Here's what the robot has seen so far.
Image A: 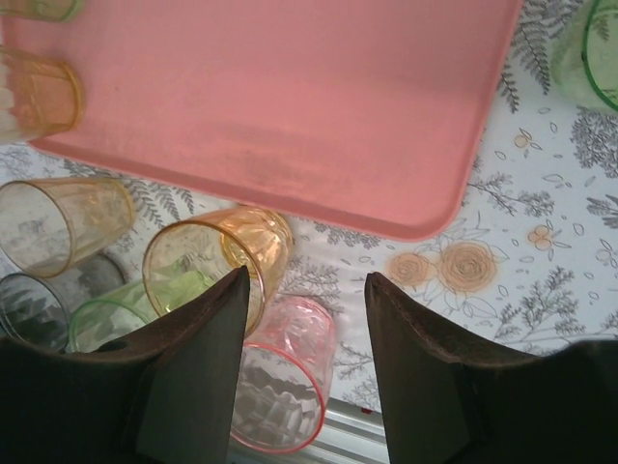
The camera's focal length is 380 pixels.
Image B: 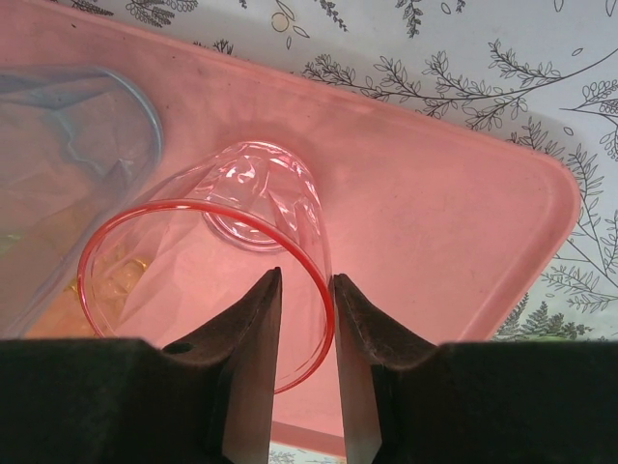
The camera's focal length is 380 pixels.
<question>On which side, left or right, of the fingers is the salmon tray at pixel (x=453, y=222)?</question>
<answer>Right.</answer>
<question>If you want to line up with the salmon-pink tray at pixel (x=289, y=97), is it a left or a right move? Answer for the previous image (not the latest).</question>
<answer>Left.</answer>
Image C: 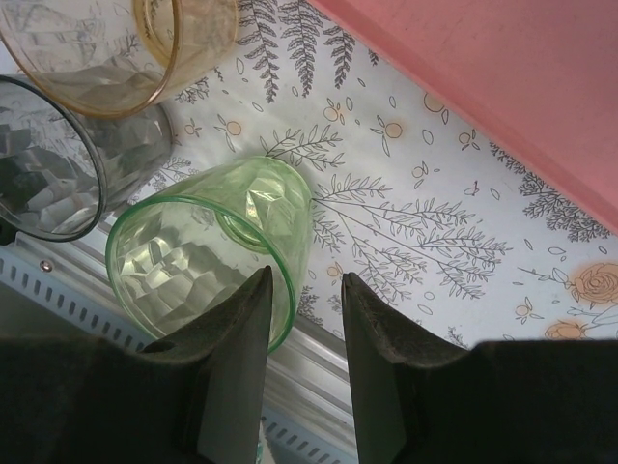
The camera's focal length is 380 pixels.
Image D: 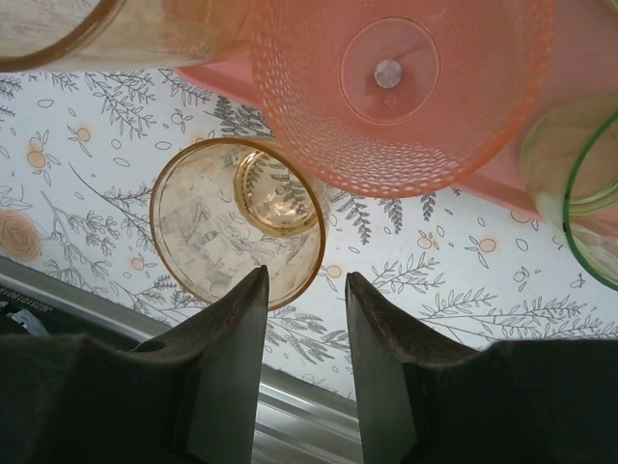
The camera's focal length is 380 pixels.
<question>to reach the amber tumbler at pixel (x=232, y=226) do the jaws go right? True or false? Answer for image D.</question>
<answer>False.</answer>
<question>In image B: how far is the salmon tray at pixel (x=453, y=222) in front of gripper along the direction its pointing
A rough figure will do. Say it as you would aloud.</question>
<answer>Five centimetres.</answer>
